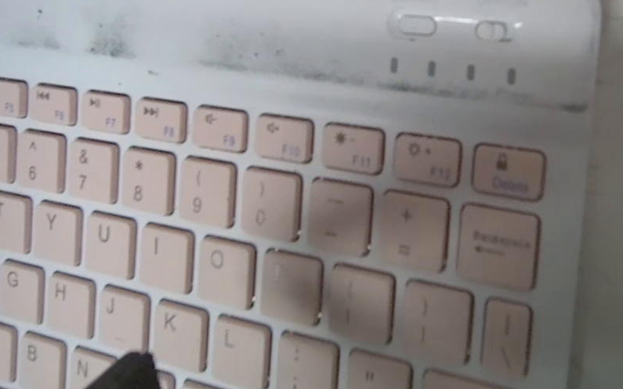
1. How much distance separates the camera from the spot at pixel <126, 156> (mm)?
about 152 mm
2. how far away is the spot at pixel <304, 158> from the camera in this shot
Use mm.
about 129 mm
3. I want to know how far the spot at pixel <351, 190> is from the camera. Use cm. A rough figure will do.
about 13 cm
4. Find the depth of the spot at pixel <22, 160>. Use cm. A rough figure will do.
about 17 cm
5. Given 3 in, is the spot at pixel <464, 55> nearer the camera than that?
nope
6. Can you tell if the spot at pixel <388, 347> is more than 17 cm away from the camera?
nope
